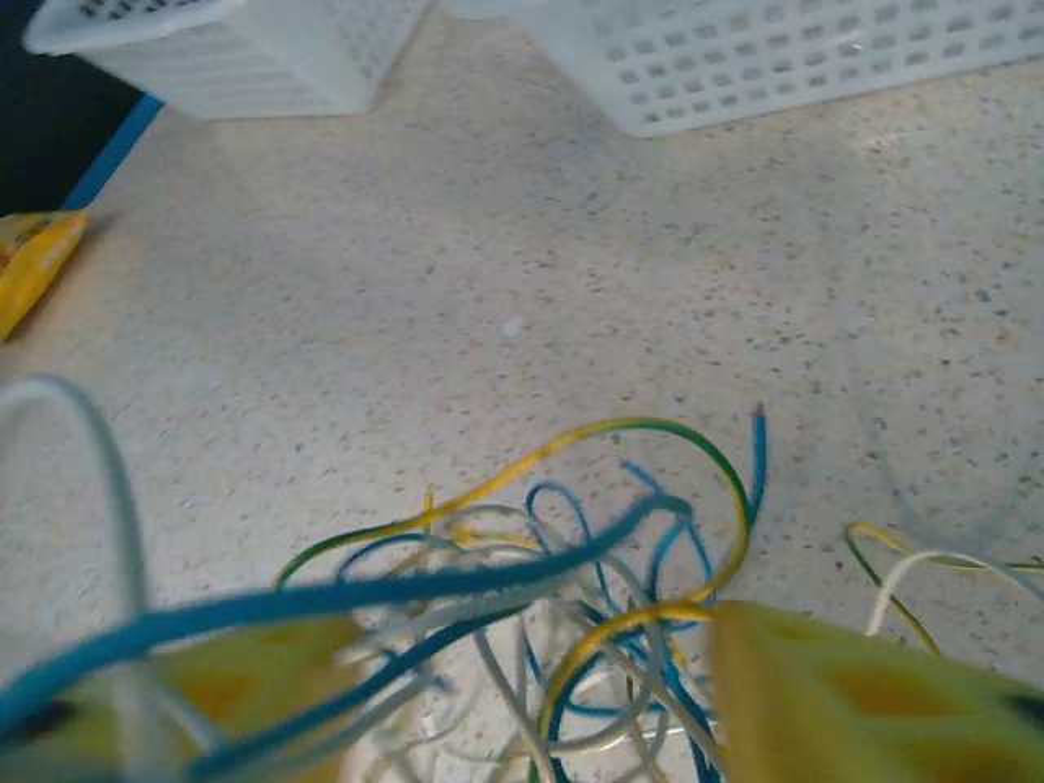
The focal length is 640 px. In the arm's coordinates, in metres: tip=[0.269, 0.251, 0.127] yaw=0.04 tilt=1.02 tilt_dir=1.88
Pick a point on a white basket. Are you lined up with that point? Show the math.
White basket: at (216, 57)
Going straight down, the gripper lands at: (696, 691)
Offset right in the image ≈ -0.207 m
Offset up in the image ≈ 0.326 m
Image right, in the arm's axes = (cos(yaw), sin(yaw)) = (cos(0.04), sin(0.04)) = (0.999, 0.040)
Image up, in the arm's axes = (-sin(yaw), cos(yaw)) = (-0.040, 0.999)
Move = offset right · image right + offset up · image up = -0.207 · (0.999, 0.040) + 0.326 · (-0.040, 0.999) = (-0.220, 0.317) m
New position = tip + move = (0.269, 0.251) + (-0.220, 0.317) = (0.049, 0.568) m
Distance to move = √((-0.220)² + 0.317²) = 0.386 m
Lined up (within 0.02 m)? 0.386 ≥ 0.02, so no
